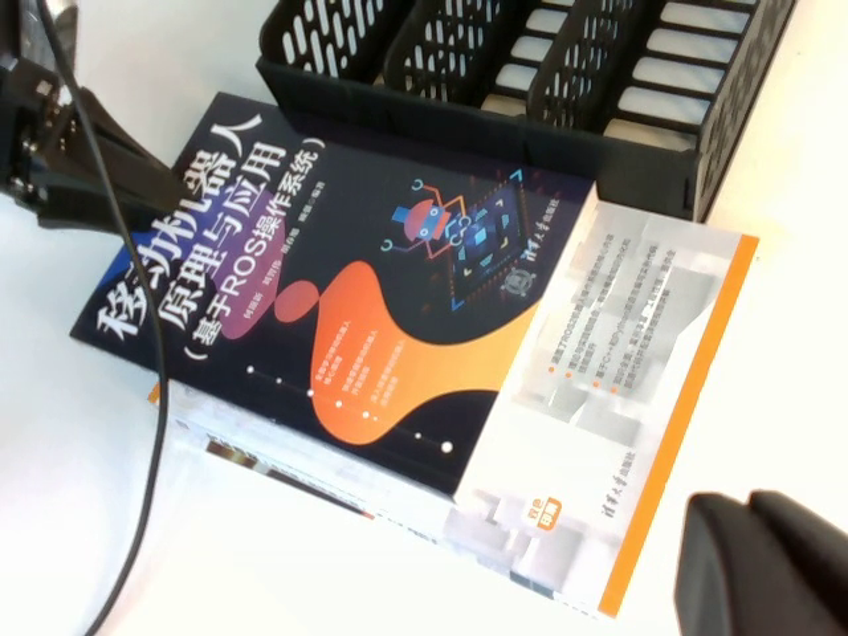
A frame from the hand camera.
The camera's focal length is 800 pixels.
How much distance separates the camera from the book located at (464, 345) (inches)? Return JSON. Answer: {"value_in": 15.1}
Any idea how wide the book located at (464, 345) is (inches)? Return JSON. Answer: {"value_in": 7.8}
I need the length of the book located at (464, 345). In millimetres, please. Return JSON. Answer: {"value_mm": 305}
